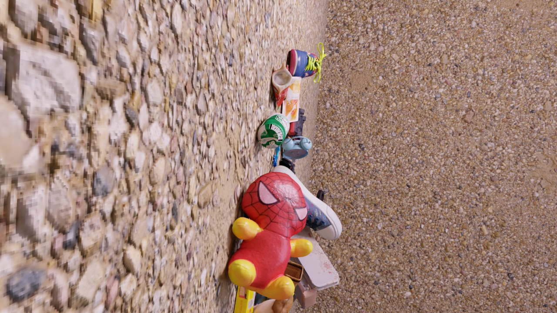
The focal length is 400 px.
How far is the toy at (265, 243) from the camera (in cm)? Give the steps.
Endpoints: (270, 171), (270, 299)
Actual span: about 21.7 cm
Span in the image = 299 - 171 = 128 px
Distance = focal length * actual span / span in the image = 400 * 21.7 / 128 = 67.8 cm
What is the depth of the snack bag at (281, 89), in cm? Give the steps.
Endpoints: (273, 71), (280, 105)
Actual span: about 8.1 cm
Span in the image = sqrt((280 - 273)^2 + (105 - 71)^2) = 35 px
Distance = focal length * actual span / span in the image = 400 * 8.1 / 35 = 92.6 cm
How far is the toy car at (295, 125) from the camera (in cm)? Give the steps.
Endpoints: (300, 108), (294, 136)
Actual span: about 8.5 cm
Span in the image = sqrt((300 - 294)^2 + (136 - 108)^2) = 29 px
Distance = focal length * actual span / span in the image = 400 * 8.5 / 29 = 117.2 cm
